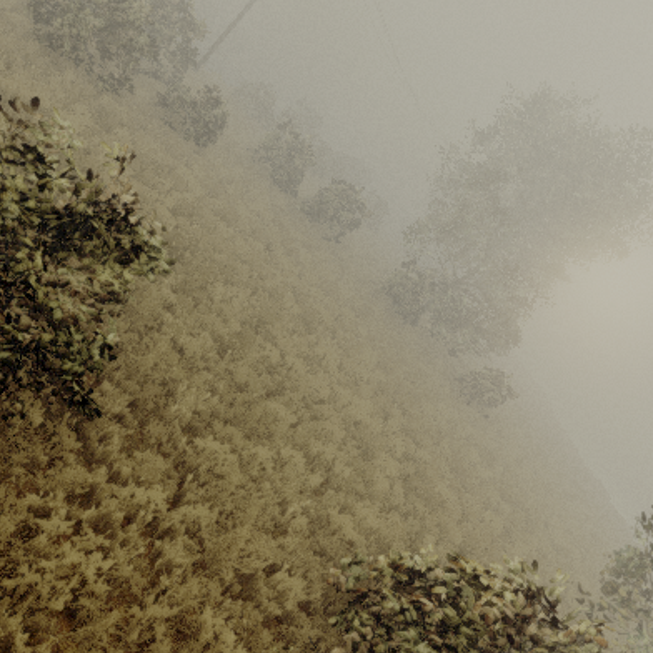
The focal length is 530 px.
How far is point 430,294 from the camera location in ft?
85.1

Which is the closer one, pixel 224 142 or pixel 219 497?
pixel 219 497

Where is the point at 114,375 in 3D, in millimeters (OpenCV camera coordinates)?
(-2937, 705, 7667)

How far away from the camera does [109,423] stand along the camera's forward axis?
21.9 ft

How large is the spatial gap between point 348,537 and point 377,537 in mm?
1229

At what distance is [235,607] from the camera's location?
612cm

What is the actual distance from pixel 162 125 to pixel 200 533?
52.6 feet

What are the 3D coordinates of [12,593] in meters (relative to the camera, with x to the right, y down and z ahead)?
(-2.76, 2.38, 4.81)

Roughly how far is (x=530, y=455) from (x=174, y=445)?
23.3m

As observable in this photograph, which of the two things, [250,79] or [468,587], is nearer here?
[468,587]

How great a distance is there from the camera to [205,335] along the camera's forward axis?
1011cm

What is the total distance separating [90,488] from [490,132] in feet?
83.8

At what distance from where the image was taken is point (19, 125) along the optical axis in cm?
558

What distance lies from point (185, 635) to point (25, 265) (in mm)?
4097

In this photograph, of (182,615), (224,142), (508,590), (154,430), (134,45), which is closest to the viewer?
(508,590)

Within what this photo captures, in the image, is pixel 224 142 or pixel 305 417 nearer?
pixel 305 417

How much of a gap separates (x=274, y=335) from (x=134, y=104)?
35.9ft

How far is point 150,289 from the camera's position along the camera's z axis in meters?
9.26

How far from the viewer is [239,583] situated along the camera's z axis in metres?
6.67

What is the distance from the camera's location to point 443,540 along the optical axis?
1136cm

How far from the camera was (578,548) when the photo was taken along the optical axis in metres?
19.5

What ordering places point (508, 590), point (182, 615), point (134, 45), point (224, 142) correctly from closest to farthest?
point (508, 590) → point (182, 615) → point (134, 45) → point (224, 142)
